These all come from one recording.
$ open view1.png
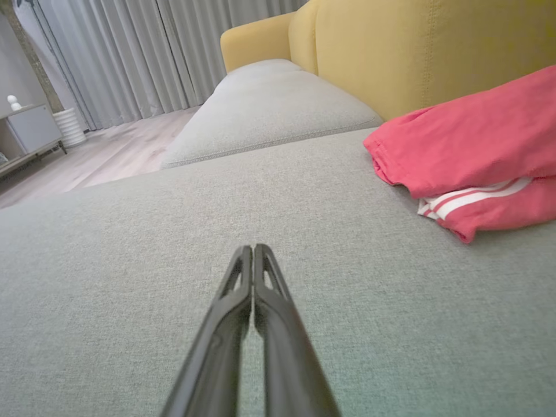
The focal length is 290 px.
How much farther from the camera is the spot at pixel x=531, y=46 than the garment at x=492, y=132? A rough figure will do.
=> Around 281 mm, I think.
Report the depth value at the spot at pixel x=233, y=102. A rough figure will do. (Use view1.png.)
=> Maybe 960 mm.
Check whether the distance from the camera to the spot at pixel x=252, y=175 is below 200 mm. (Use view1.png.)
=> No
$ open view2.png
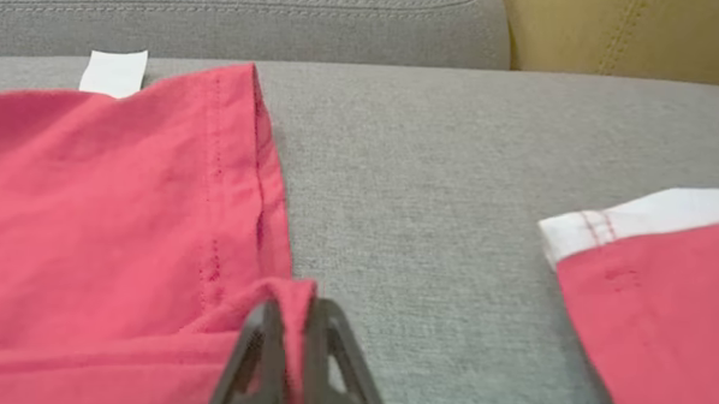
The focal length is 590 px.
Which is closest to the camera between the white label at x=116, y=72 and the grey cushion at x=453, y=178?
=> The grey cushion sits closer.
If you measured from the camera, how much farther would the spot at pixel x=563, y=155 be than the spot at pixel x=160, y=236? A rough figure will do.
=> About 74 mm further away.
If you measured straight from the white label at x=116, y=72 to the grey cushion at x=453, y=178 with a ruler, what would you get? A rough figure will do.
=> Straight line: 151 mm.
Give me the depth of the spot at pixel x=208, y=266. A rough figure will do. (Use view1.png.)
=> Looks like 231 mm.
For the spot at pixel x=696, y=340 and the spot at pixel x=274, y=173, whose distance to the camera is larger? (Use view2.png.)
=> Probably the spot at pixel x=274, y=173.
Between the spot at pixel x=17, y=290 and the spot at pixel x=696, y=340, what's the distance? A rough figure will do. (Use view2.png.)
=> Approximately 163 mm.
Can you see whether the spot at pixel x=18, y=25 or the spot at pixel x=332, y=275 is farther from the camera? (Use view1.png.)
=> The spot at pixel x=18, y=25 is the more distant one.
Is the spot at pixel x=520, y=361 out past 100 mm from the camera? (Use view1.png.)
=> Yes
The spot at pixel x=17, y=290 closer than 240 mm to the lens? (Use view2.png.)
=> Yes
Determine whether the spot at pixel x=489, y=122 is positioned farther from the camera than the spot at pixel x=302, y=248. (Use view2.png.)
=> Yes
